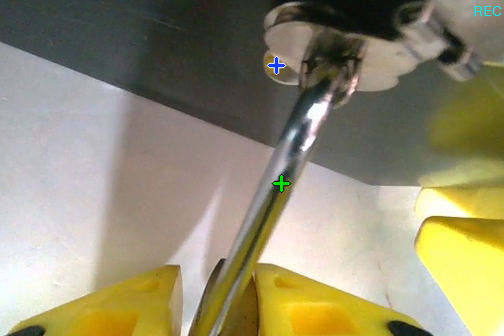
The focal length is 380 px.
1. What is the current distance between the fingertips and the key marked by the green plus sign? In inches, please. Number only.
1.8
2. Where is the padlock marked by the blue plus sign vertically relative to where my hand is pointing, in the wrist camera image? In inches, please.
up 2.2
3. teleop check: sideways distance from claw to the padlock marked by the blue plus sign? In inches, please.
right 0.4
